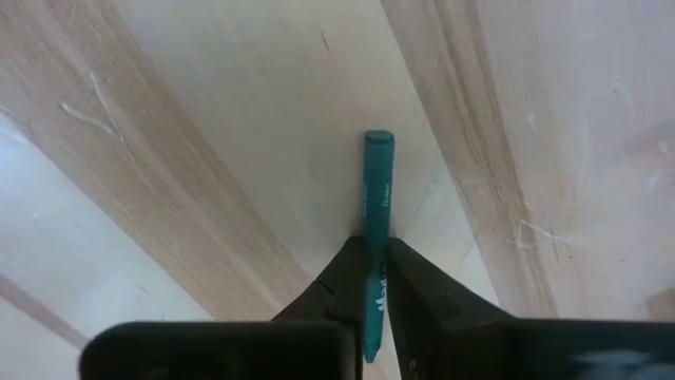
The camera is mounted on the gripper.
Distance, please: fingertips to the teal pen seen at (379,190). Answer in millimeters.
About 24 mm.

